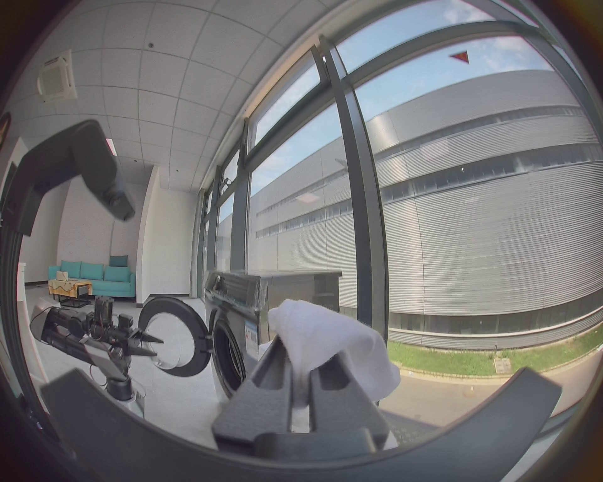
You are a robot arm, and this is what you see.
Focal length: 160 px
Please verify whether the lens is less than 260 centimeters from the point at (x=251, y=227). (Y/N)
Y.
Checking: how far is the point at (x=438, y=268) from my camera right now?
54.0 centimeters.
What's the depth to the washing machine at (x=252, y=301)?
40.2 centimeters.
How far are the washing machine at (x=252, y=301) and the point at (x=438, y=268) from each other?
70.6 centimeters.
